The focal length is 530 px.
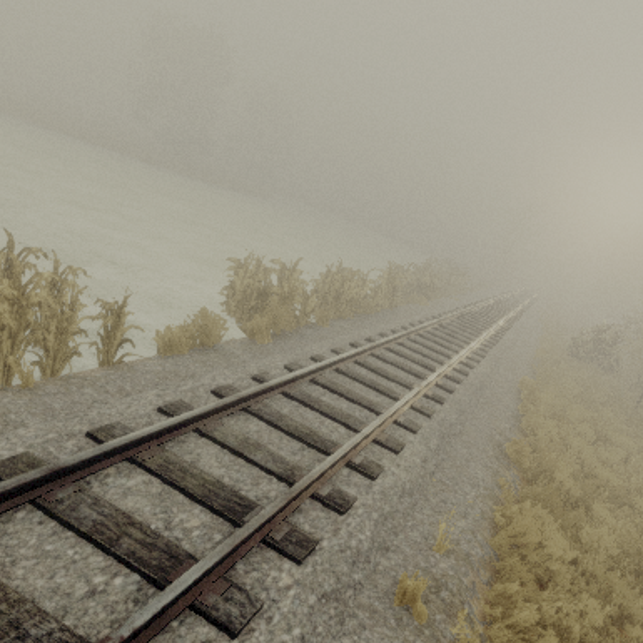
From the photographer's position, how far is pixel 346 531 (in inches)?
212

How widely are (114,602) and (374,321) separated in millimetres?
12534

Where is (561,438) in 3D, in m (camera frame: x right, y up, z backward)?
(5.61, -2.72, -11.75)

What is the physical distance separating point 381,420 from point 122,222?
1591cm

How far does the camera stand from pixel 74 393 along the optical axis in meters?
6.63

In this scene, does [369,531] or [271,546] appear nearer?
[271,546]

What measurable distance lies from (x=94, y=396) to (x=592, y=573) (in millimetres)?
6784

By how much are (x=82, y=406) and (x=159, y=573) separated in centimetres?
284

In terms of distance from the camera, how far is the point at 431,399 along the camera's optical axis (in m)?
10.2

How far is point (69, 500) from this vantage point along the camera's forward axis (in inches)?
181

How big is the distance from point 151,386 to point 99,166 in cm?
2982

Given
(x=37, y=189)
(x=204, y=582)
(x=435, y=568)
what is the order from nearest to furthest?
1. (x=204, y=582)
2. (x=435, y=568)
3. (x=37, y=189)

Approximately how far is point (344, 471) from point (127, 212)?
19230mm

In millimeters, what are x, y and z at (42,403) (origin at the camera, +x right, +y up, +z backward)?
(-2953, -888, -6230)

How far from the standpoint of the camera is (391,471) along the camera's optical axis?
690 centimetres

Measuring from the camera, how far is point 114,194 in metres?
26.1

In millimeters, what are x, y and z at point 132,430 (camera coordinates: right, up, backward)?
(-1911, -1133, -5867)

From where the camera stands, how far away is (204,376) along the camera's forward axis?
8.10m

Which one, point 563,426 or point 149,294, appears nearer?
point 563,426

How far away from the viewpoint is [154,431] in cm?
563

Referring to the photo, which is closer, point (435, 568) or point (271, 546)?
point (271, 546)

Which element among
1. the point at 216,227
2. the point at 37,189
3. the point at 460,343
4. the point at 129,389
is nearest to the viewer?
the point at 129,389
